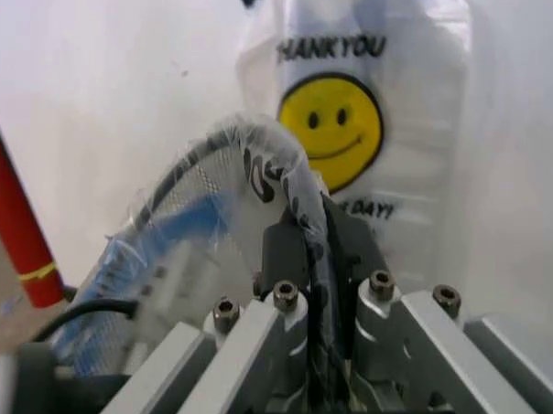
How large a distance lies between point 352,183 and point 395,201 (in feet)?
0.196

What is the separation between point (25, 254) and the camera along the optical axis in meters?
0.779

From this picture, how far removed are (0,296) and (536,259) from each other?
1.294 m

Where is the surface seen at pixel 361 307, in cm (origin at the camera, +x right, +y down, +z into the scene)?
(2.6, 2.3, 9.0)

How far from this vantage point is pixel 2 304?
86.4 cm

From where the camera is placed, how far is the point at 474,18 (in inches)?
12.50

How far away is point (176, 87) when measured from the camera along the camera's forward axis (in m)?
0.477

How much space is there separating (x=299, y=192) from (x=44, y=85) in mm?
664

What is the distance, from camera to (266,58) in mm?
371

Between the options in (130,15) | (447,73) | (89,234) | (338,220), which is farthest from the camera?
(89,234)

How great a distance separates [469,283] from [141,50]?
1.851ft

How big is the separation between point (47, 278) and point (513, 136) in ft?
3.471

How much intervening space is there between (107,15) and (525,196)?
0.625 metres

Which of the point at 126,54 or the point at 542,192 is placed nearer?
the point at 542,192

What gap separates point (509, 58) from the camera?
12.57 inches

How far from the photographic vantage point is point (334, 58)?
0.348 metres

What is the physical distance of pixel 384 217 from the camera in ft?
1.337

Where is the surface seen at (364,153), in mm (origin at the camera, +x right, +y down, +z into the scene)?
(116, -53, 392)

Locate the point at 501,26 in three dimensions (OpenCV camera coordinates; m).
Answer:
(0.238, -0.143, 0.313)

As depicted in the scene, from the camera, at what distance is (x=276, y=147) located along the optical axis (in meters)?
0.128

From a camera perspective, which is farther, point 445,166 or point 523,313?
point 523,313

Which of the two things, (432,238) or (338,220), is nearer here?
(338,220)

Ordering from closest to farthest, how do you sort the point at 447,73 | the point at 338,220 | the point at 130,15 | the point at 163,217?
1. the point at 338,220
2. the point at 163,217
3. the point at 447,73
4. the point at 130,15
